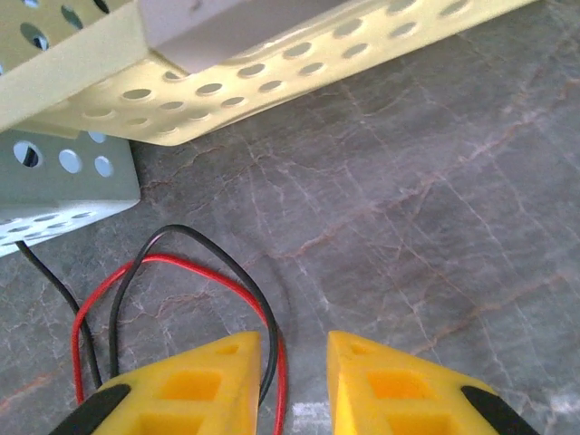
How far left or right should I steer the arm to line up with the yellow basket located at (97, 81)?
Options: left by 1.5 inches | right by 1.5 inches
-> left by 1.5 inches
